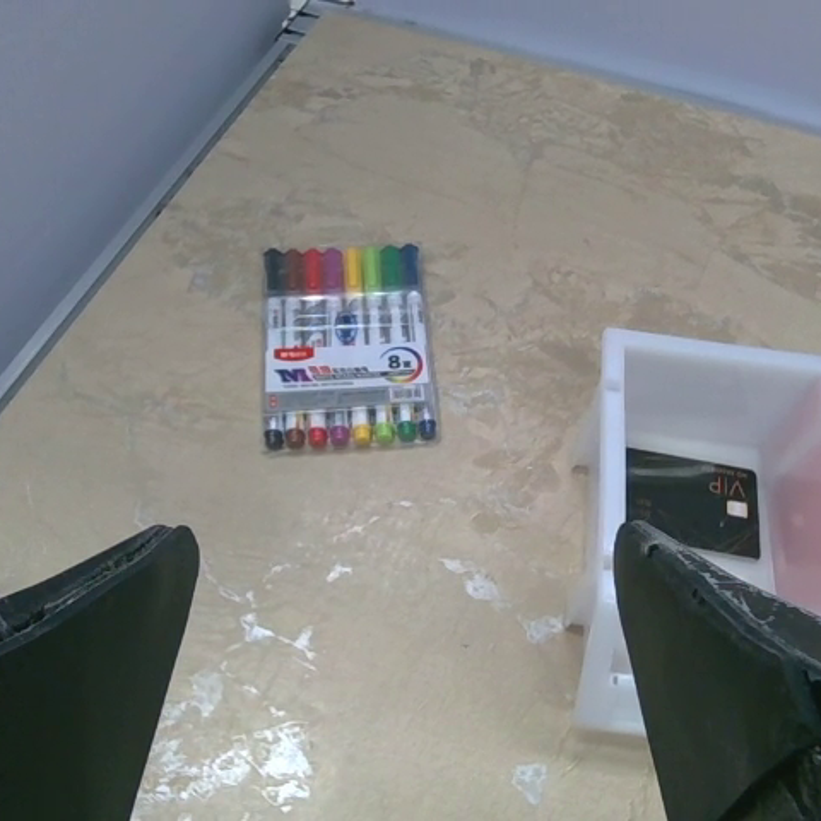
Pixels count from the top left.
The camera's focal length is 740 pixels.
Q1. Sweeping across the picture rightward, which of the black card located at column 693, row 500 or the marker pack located at column 344, row 351 gets touched first?
A) the black card
B) the marker pack
A1. B) the marker pack

Q2. To pass between the black card located at column 693, row 500 and the marker pack located at column 344, row 351 without going around either, which side of the marker pack located at column 344, row 351 should the fingers skim past, right or left?
A) left
B) right
A2. B) right

